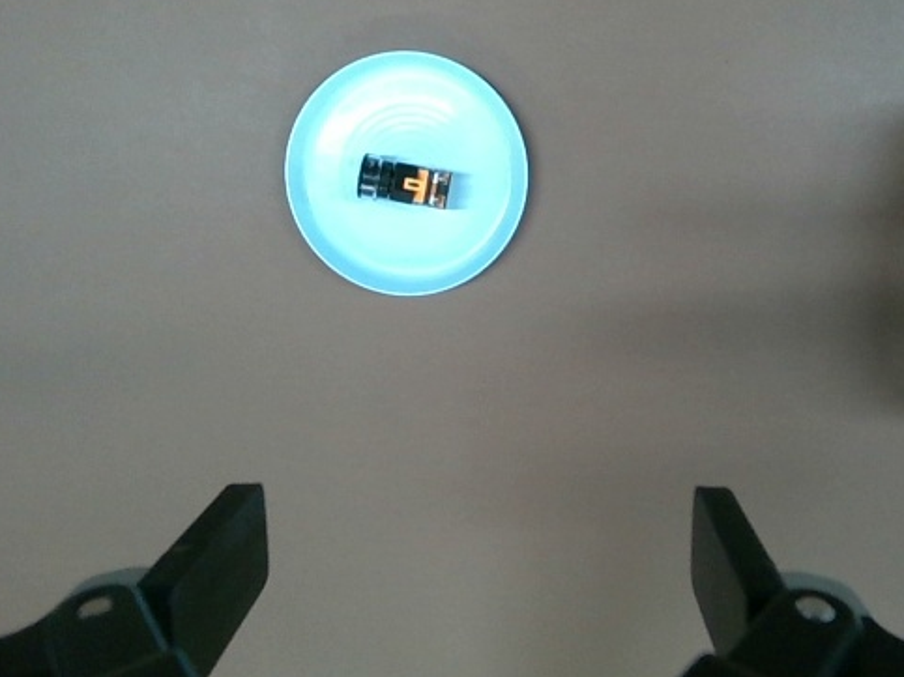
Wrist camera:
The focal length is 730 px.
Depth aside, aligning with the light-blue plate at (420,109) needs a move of 7.0 cm left and 13.7 cm up.
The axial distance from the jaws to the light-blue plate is 40.5 cm.
